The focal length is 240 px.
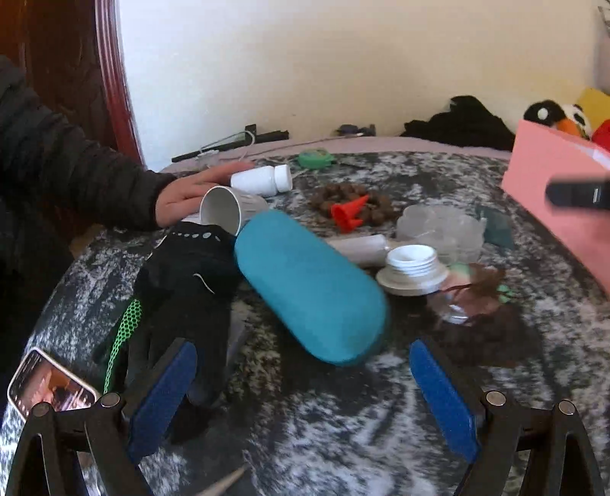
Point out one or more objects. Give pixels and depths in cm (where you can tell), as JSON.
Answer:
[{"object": "clear plastic tub", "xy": [439, 229]}, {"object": "red cone", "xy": [349, 212], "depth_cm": 27.9}, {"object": "tipped white cup", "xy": [225, 210], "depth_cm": 26.0}, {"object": "pink box", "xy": [539, 159]}, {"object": "green disc", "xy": [315, 158], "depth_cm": 43.1}, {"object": "black glove", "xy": [179, 282], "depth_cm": 19.5}]

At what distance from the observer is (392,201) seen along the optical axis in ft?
1.109

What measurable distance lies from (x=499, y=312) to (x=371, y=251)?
12.7cm

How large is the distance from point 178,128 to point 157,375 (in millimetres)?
806

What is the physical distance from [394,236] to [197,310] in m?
0.207

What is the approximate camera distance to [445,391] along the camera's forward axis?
0.238 feet

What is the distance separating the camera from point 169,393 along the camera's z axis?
0.253 feet

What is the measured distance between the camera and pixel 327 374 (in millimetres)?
163

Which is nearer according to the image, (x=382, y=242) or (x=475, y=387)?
(x=475, y=387)

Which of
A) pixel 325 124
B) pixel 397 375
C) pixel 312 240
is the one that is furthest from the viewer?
pixel 325 124

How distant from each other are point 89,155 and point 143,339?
1.109ft

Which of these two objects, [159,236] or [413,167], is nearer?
[159,236]

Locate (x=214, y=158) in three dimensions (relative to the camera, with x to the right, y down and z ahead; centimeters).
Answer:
(-19.8, -21.4, 54.1)

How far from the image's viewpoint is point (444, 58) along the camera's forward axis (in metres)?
0.506

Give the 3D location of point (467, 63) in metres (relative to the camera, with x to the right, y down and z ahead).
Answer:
(0.451, -0.533, 0.500)

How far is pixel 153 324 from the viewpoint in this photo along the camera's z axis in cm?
15.6

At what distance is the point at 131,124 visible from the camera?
0.666 meters

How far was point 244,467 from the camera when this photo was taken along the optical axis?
116 mm
